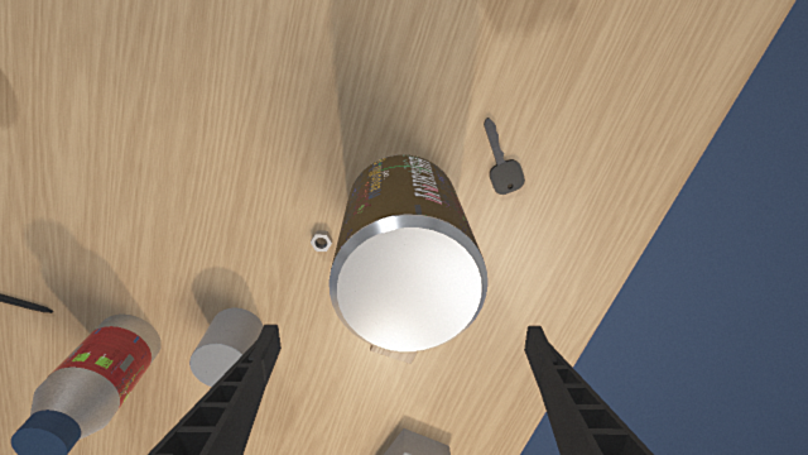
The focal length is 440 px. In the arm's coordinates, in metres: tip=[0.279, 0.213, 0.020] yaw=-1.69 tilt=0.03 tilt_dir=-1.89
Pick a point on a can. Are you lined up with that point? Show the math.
Can: at (407, 258)
Going straight down, the gripper lands at: (400, 293)
Offset right in the picture ≈ 0.003 m
Offset up in the picture ≈ 0.018 m
Picture right, in the arm's axes = (cos(yaw), sin(yaw)) = (cos(-1.69), sin(-1.69)) = (-0.119, -0.993)
Picture up, in the arm's axes = (-sin(yaw), cos(yaw)) = (0.993, -0.119)
Move = offset right × picture right + offset up × picture up = 0.003 × (-0.119, -0.993) + 0.018 × (0.993, -0.119) = (0.018, -0.005) m
New position = tip + move = (0.279, 0.213) + (0.018, -0.005) = (0.297, 0.208) m
Distance to move = √(0.018² + (-0.005)²) = 0.019 m
Lined up (within 0.02 m)? 0.019 < 0.02, so yes
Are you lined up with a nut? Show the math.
Nut: at (318, 245)
Going straight down, the gripper lands at: (400, 293)
Offset right in the picture ≈ -0.055 m
Offset up in the picture ≈ -0.029 m, after correcting for the viewing angle (in raw pixels, the point is above the landing spot)
Picture right, in the arm's axes = (cos(yaw), sin(yaw)) = (cos(-1.69), sin(-1.69)) = (-0.119, -0.993)
Picture up, in the arm's axes = (-sin(yaw), cos(yaw)) = (0.993, -0.119)
Move = offset right × picture right + offset up × picture up = -0.055 × (-0.119, -0.993) + (-0.029) × (0.993, -0.119) = (-0.022, 0.058) m
New position = tip + move = (0.279, 0.213) + (-0.022, 0.058) = (0.257, 0.271) m
Distance to move = √((-0.022)² + 0.058²) = 0.062 m
Lined up (within 0.02 m)? 0.062 ≥ 0.02, so no
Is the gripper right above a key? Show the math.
Key: at (503, 167)
Going straight down, the gripper lands at: (400, 293)
Offset right in the picture ≈ 0.069 m
Offset up in the picture ≈ 0.028 m
Picture right, in the arm's axes = (cos(yaw), sin(yaw)) = (cos(-1.69), sin(-1.69)) = (-0.119, -0.993)
Picture up, in the arm's axes = (-sin(yaw), cos(yaw)) = (0.993, -0.119)
Move = offset right × picture right + offset up × picture up = 0.069 × (-0.119, -0.993) + 0.028 × (0.993, -0.119) = (0.020, -0.072) m
New position = tip + move = (0.279, 0.213) + (0.020, -0.072) = (0.299, 0.141) m
Distance to move = √(0.020² + (-0.072)²) = 0.075 m
Lined up (within 0.02 m)? 0.075 ≥ 0.02, so no
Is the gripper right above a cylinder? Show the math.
Cylinder: at (224, 344)
Going straight down, the gripper lands at: (400, 293)
Offset right in the picture ≈ -0.116 m
Offset up in the picture ≈ -0.082 m
Picture right, in the arm's axes = (cos(yaw), sin(yaw)) = (cos(-1.69), sin(-1.69)) = (-0.119, -0.993)
Picture up, in the arm's axes = (-sin(yaw), cos(yaw)) = (0.993, -0.119)
Move = offset right × picture right + offset up × picture up = -0.116 × (-0.119, -0.993) + (-0.082) × (0.993, -0.119) = (-0.068, 0.125) m
New position = tip + move = (0.279, 0.213) + (-0.068, 0.125) = (0.211, 0.338) m
Distance to move = √((-0.068)² + 0.125²) = 0.142 m
Lined up (within 0.02 m)? 0.142 ≥ 0.02, so no
